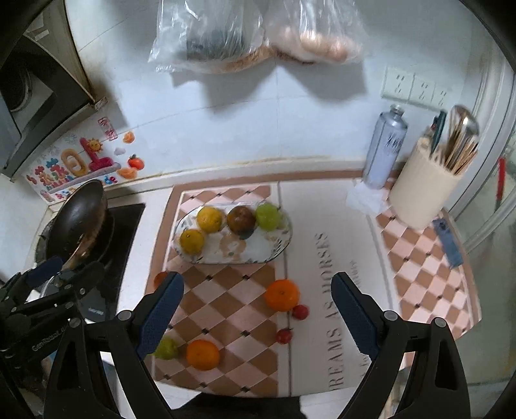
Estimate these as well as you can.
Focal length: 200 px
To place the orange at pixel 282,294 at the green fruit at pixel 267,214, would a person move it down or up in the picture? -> up
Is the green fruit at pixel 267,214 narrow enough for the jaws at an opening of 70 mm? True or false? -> true
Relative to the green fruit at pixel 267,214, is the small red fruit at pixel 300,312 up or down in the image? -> down
